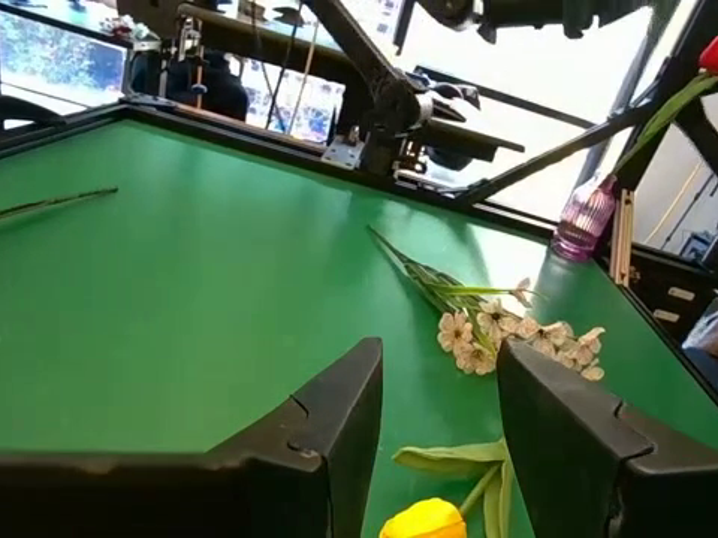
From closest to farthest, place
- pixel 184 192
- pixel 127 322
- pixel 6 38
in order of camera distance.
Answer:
1. pixel 127 322
2. pixel 184 192
3. pixel 6 38

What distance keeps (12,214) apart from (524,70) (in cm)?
299.4

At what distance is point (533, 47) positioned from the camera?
110.51 inches

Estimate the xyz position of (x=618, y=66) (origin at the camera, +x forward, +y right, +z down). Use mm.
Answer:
(2836, 1592, -1244)

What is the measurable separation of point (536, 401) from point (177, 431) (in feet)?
0.81

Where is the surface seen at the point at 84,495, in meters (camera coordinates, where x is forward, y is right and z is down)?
(0.036, -0.020, 0.016)

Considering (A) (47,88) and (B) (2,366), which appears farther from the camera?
(A) (47,88)

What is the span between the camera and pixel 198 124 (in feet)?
2.39

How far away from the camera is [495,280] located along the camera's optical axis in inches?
22.42

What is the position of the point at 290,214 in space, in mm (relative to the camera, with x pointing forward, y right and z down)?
(576, -78, -64)

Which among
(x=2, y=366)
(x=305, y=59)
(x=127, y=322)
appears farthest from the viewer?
(x=305, y=59)

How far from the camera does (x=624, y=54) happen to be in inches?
110.29

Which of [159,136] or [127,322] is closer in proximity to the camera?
[127,322]

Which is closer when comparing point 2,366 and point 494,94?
point 2,366

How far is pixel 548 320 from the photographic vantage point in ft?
1.68

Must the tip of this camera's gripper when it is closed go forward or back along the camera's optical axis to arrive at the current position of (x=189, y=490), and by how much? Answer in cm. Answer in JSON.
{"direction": "back", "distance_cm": 7.3}

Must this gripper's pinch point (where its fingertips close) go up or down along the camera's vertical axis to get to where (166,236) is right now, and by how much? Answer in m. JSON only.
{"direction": "up", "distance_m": 0.049}

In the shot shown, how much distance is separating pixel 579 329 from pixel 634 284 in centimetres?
35.3

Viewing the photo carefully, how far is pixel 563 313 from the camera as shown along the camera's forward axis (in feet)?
1.77

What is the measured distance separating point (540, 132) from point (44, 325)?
10.348ft

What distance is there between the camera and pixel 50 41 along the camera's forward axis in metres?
2.30

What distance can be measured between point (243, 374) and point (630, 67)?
10.907ft

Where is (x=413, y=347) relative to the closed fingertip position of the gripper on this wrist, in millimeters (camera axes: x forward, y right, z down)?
(296, 27, 46)

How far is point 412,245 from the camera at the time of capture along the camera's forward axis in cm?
59.0

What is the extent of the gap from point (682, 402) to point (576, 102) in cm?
296.3

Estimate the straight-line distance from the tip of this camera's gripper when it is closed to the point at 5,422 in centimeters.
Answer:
25.4

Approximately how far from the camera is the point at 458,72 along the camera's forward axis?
2.89 m
